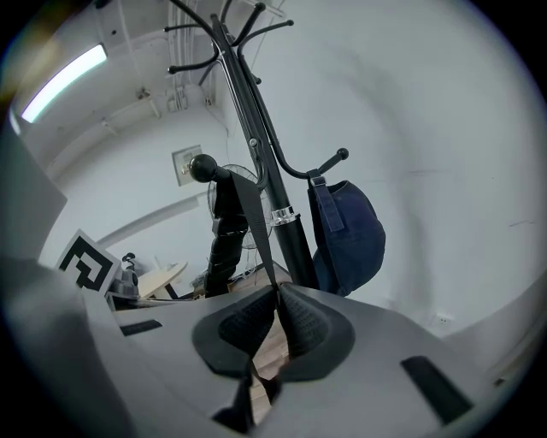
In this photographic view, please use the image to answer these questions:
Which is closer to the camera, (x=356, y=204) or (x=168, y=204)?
(x=356, y=204)

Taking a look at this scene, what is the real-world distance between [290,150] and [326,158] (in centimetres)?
30.9

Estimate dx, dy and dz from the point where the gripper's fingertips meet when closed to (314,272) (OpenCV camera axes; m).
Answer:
(0.077, 0.040, 0.108)

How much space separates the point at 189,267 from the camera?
2.039m

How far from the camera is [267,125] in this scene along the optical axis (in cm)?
18.9

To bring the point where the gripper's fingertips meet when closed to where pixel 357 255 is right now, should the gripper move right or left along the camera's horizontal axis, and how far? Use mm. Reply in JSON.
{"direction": "right", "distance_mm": 136}

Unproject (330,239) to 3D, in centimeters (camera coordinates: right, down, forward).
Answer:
(8.2, 2.8, 18.2)

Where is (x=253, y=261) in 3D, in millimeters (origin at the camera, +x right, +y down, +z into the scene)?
(-426, 830, 2507)

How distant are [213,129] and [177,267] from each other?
7.871ft

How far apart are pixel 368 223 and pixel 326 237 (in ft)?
0.234

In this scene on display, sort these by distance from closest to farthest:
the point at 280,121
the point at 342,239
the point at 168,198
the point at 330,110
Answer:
the point at 342,239
the point at 330,110
the point at 280,121
the point at 168,198

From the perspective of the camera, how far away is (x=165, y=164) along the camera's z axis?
1776 mm

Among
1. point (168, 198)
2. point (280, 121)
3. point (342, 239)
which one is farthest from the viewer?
point (168, 198)

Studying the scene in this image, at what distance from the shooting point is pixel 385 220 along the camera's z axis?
0.413 meters

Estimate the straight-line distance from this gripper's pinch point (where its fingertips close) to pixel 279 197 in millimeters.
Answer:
130

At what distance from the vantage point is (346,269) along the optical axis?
184mm

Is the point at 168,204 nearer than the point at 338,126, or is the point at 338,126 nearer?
the point at 338,126

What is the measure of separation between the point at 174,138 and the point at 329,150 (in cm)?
270.9

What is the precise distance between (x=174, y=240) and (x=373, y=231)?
2.627 meters

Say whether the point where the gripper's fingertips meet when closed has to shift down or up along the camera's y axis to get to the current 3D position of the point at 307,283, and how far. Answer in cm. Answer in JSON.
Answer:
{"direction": "down", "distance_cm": 5.9}

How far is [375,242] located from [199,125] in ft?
9.841

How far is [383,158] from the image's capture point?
350mm

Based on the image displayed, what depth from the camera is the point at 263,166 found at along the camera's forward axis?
7.64 inches

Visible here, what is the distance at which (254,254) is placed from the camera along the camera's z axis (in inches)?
98.70

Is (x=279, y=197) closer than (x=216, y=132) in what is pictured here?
Yes

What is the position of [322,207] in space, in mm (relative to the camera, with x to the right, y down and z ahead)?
(71, -19, 184)

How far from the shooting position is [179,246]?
1.965m
